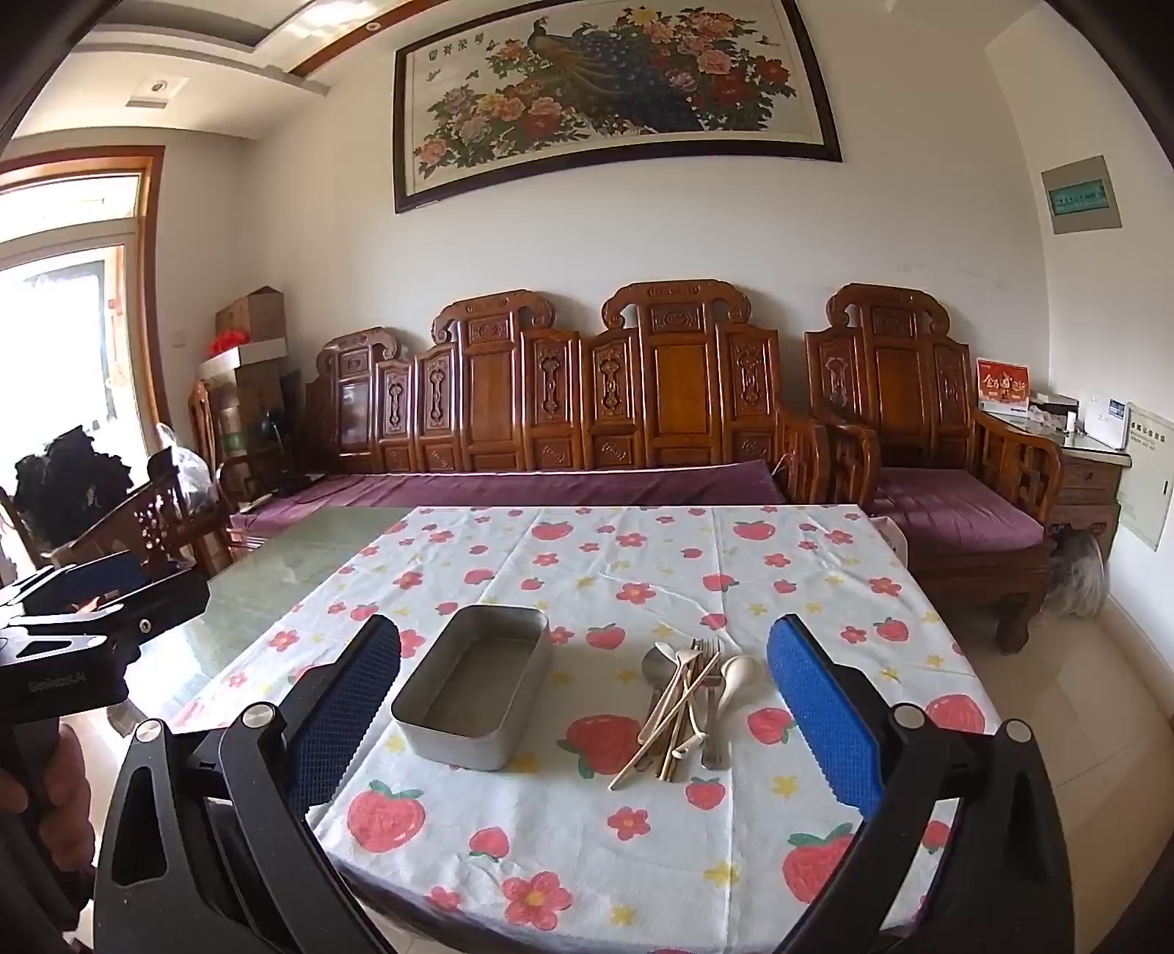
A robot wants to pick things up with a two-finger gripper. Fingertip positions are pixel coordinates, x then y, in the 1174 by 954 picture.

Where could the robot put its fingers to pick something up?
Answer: [[511, 681], [555, 689]]

